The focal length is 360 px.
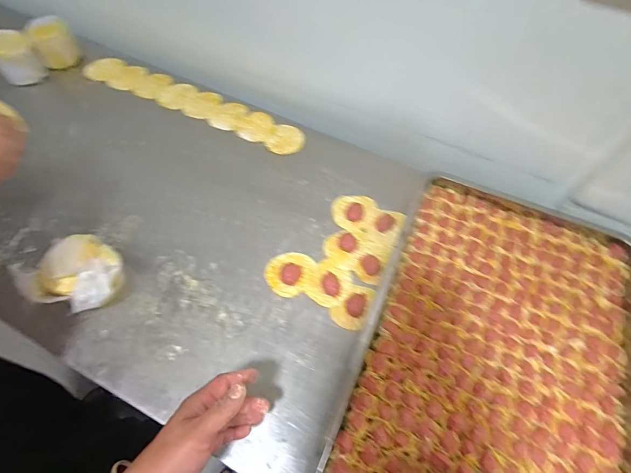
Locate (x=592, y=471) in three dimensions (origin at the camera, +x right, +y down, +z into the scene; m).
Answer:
(0.355, 0.301, 0.452)

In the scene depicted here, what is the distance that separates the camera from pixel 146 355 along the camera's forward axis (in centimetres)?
55.2

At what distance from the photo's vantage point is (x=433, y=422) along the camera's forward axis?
48.4 centimetres

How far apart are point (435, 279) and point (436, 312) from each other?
0.057 meters

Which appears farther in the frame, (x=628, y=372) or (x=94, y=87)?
(x=94, y=87)

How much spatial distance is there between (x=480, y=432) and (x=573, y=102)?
0.625 m

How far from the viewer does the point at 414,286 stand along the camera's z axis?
58.1 cm

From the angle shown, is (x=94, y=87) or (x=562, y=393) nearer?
(x=562, y=393)

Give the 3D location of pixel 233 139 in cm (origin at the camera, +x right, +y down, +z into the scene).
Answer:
(-17.5, -20.6, 75.9)

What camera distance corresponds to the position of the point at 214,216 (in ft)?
2.149

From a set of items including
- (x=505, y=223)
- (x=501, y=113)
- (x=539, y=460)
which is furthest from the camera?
(x=501, y=113)

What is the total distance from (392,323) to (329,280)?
12.5 cm

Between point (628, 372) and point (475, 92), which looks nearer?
point (628, 372)

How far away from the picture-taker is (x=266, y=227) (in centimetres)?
65.8

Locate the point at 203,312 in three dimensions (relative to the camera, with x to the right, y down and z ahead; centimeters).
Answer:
(-18.2, 12.4, 58.3)

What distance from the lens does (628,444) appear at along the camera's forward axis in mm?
469

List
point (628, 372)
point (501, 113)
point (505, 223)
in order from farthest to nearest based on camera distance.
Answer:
1. point (501, 113)
2. point (505, 223)
3. point (628, 372)

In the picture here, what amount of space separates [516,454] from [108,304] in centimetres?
64.2

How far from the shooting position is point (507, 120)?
0.770 m

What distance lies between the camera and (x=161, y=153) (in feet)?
2.288

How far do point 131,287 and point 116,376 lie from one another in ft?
0.464

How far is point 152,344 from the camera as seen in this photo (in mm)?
559

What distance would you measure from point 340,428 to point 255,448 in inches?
4.73
